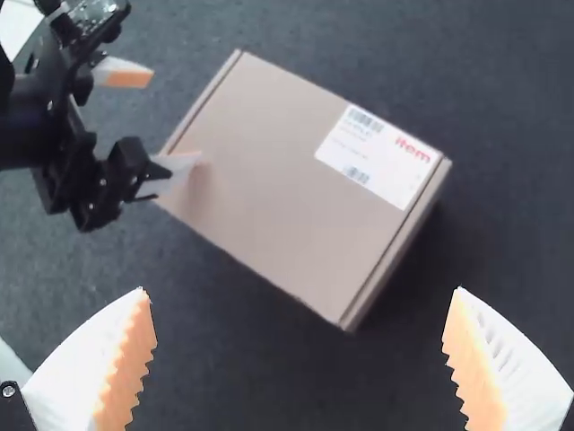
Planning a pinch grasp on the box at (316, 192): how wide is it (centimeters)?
12.7
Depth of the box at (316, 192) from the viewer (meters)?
0.306
